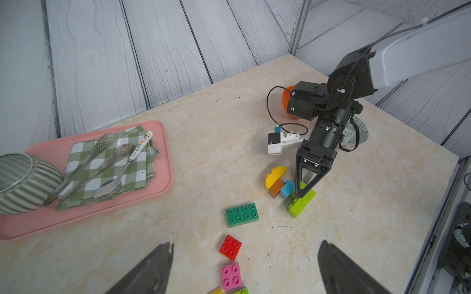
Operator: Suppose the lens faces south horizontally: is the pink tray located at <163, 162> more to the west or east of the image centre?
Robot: East
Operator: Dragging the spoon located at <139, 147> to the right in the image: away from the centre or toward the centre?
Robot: Toward the centre
